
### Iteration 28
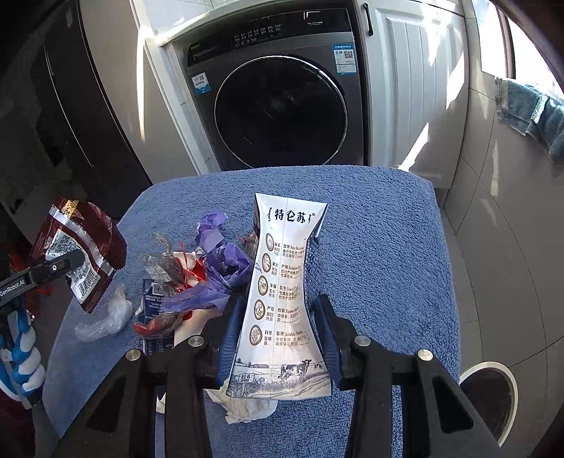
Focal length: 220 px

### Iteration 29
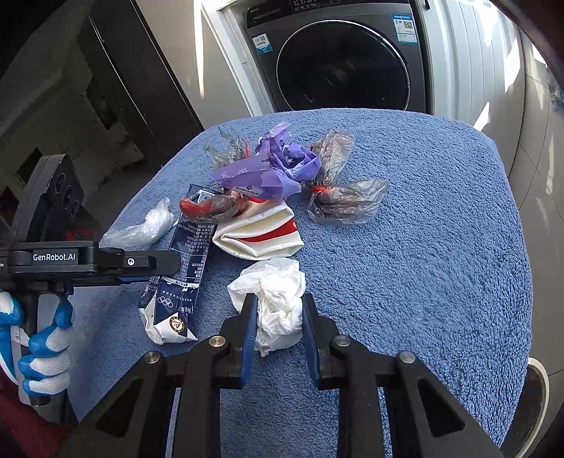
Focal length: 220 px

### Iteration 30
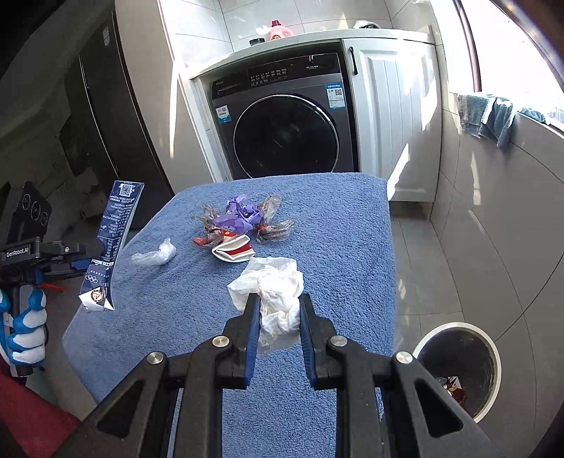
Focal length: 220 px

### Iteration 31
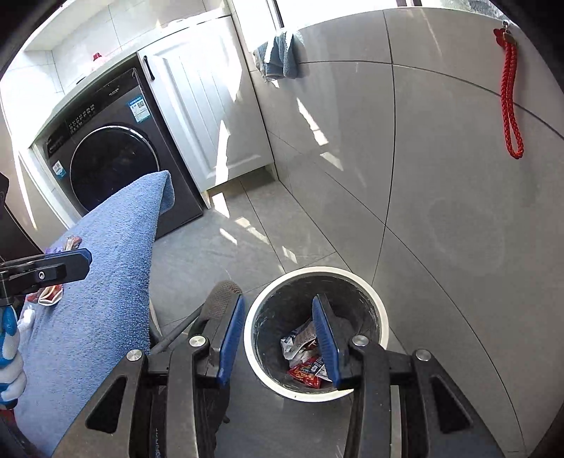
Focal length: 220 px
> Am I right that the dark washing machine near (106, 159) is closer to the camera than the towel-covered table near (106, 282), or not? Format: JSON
{"estimate": false}
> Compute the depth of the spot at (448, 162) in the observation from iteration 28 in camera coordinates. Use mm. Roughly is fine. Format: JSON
{"estimate_mm": 639}
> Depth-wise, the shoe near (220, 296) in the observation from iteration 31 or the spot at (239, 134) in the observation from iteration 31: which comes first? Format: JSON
{"estimate": "shoe near (220, 296) in the observation from iteration 31"}
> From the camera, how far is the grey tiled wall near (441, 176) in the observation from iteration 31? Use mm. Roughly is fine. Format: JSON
{"estimate_mm": 210}
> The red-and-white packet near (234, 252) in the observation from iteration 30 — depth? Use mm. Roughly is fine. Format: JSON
{"estimate_mm": 333}
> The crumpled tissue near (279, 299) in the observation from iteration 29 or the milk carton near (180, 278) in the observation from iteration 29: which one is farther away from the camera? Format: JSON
{"estimate": "milk carton"}
